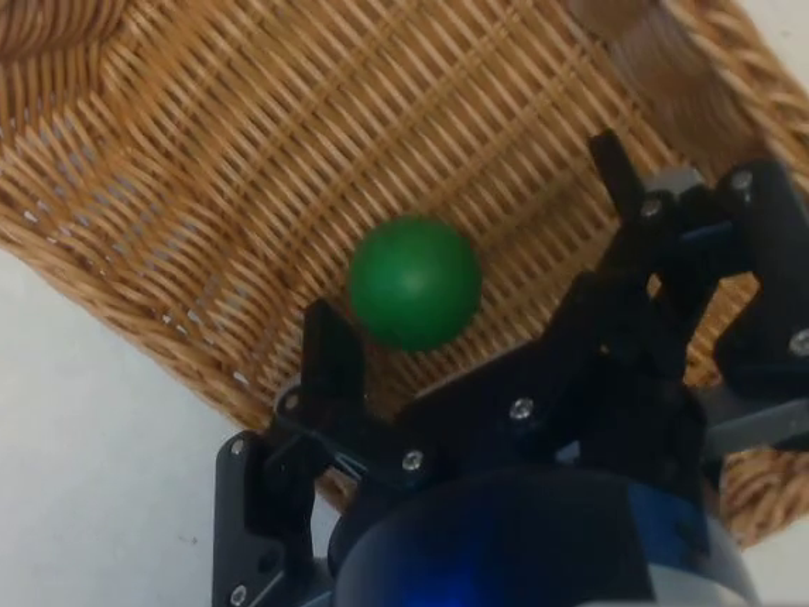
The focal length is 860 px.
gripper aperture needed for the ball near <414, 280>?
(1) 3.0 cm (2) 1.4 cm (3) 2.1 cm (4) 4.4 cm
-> (4) 4.4 cm
